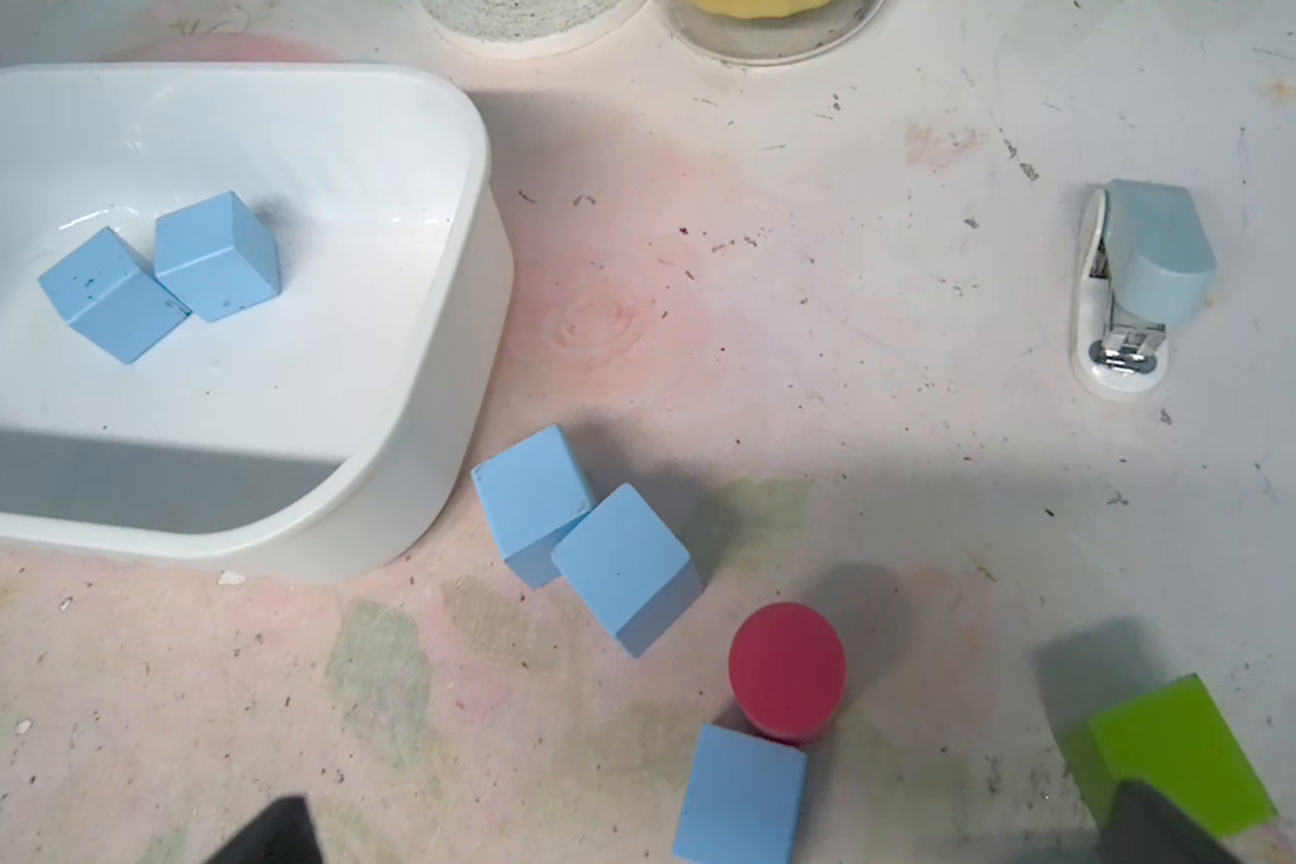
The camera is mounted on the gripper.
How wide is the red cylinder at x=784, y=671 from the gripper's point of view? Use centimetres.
The red cylinder at x=784, y=671: about 3.0 centimetres.
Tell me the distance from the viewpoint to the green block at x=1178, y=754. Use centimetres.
The camera is 18.3 centimetres from the green block at x=1178, y=754.
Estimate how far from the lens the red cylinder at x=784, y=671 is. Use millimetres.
Estimated at 202 millimetres.
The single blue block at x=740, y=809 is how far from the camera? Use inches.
Around 7.9 inches.
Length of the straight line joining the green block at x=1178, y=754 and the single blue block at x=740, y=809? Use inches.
I get 4.1 inches.
